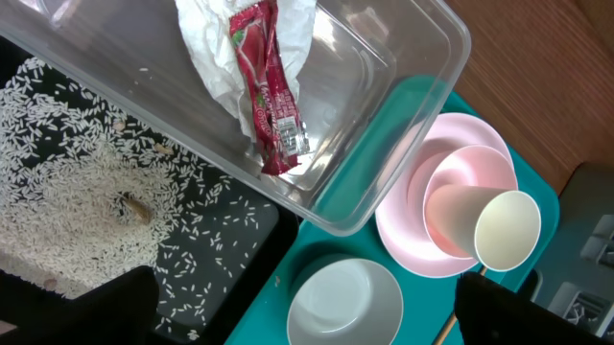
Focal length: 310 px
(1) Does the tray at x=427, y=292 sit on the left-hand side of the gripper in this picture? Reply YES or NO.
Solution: NO
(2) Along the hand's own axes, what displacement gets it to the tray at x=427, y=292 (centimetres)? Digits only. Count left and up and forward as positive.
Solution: -14.6, -22.6, 20.6
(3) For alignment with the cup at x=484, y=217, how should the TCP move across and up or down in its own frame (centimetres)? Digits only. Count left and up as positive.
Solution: -15.5, -8.1
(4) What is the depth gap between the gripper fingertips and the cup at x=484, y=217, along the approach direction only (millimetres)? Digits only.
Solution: 156
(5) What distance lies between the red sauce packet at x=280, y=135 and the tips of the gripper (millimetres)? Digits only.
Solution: 189
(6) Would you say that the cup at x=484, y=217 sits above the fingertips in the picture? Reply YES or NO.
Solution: YES
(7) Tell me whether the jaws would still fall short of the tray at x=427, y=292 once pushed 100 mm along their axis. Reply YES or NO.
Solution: YES
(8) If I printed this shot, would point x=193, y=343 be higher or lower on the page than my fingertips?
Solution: lower
